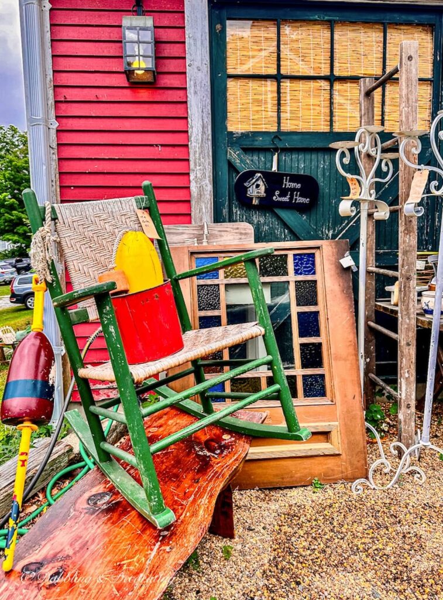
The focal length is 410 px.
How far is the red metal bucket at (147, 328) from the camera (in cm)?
114.0
